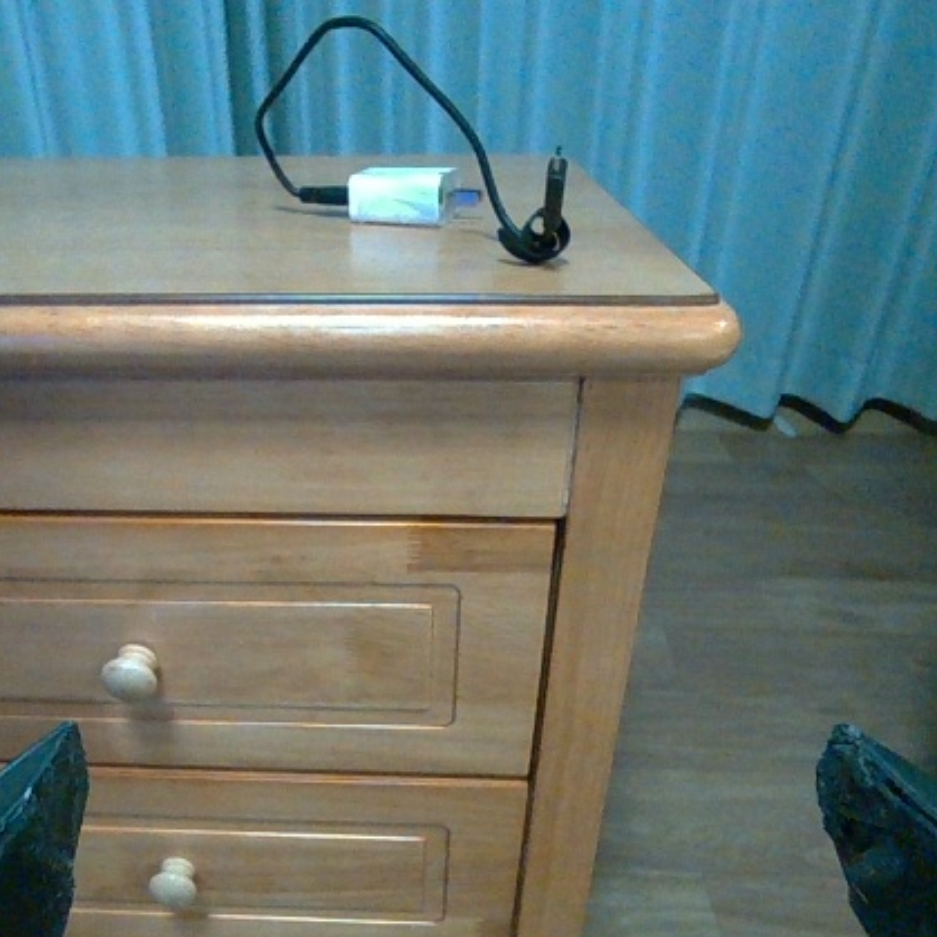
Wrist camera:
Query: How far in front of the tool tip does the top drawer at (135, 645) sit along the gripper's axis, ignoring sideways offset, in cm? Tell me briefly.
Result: Roughly 25.3 cm ahead of the tips.
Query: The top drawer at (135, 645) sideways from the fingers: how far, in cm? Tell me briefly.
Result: 11.3 cm to the left or so.
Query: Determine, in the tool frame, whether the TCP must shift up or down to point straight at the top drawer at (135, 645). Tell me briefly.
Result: Shift down.
